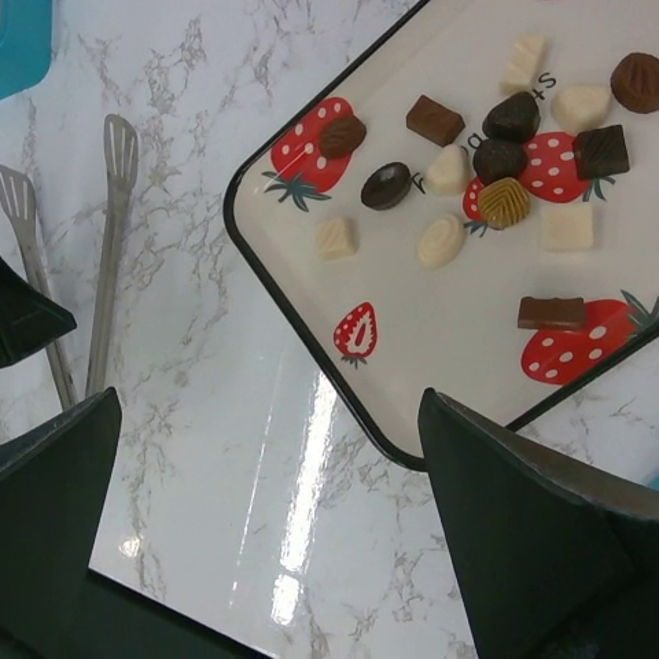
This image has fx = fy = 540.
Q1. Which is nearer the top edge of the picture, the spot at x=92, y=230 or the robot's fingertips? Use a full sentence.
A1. The spot at x=92, y=230 is nearer the top of the picture than the robot's fingertips.

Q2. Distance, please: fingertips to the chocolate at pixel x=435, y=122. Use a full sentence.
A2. The chocolate at pixel x=435, y=122 sits 0.282 m from the gripper's fingertips.

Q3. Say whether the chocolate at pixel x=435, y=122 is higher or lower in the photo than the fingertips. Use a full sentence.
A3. In the photo, the chocolate at pixel x=435, y=122 appears higher than the fingertips.

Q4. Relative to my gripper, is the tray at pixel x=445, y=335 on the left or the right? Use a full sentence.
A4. The tray lies to the gripper's right.

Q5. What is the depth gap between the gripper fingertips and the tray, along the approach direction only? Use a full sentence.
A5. Along the tool axis, the tray sits beyond the tool tip by 0.139 m.

